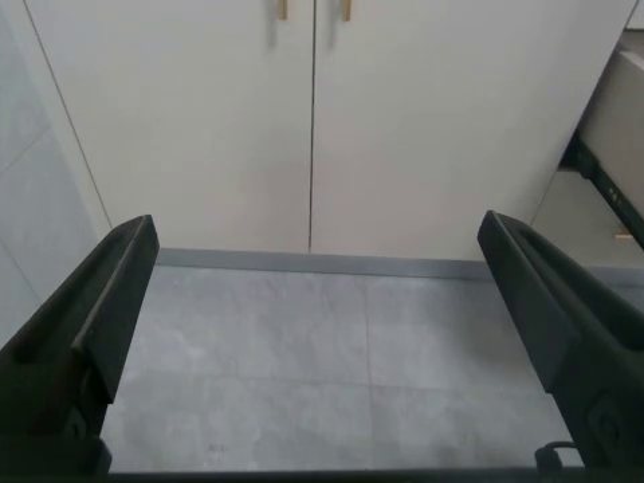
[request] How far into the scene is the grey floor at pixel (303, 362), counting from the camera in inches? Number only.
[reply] 34.0
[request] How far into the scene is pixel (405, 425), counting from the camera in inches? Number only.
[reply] 31.3
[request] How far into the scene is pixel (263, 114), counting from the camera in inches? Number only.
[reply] 27.0
